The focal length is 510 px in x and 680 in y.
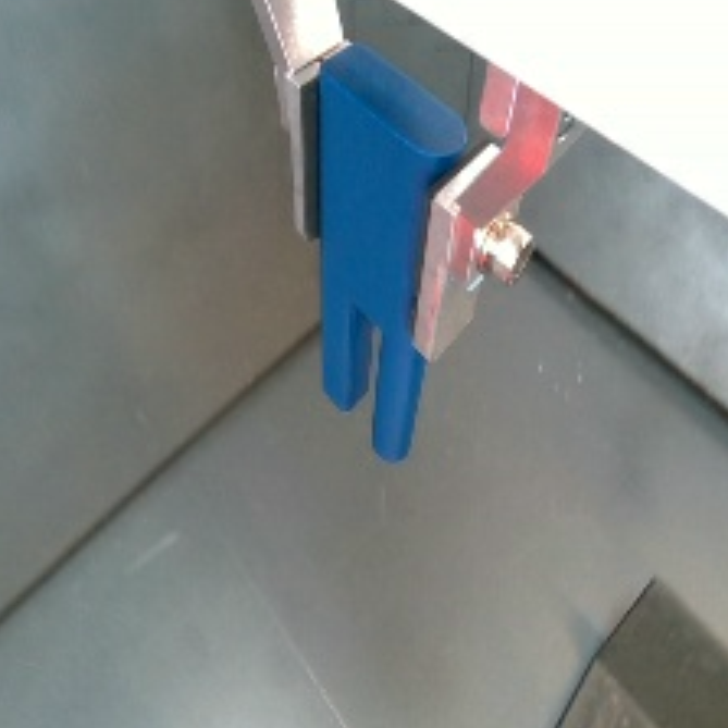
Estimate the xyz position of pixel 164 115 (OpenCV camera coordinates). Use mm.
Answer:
(-106, -99, 267)

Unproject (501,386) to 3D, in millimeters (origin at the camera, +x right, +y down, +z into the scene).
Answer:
(85, 11, 319)

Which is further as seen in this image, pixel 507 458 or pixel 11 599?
pixel 507 458

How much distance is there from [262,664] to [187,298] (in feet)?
0.487

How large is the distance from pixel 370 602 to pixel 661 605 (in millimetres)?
132

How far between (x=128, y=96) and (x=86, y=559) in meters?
0.182

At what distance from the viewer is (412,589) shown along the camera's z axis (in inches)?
10.31

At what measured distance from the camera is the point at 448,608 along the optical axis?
0.258 meters

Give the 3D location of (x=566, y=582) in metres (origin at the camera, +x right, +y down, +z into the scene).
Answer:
(0.105, 0.085, 0.267)

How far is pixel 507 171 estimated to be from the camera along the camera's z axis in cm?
10.6

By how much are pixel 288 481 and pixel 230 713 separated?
9.1 centimetres

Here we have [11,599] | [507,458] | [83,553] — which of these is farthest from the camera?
[507,458]

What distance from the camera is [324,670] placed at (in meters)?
0.242

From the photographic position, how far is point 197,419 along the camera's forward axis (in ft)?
0.940

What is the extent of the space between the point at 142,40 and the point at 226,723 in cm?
25.6

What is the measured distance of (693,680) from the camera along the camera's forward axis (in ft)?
0.735

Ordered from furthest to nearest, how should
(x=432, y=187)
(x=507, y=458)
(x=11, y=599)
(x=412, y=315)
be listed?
(x=507, y=458)
(x=11, y=599)
(x=412, y=315)
(x=432, y=187)

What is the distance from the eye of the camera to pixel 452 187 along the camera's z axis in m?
0.107

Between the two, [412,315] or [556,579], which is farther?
[556,579]

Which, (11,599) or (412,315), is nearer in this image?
(412,315)

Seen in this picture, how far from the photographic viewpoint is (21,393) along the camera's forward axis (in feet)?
0.783

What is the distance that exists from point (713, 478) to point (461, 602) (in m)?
0.161

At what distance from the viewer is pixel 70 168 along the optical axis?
24.5 centimetres
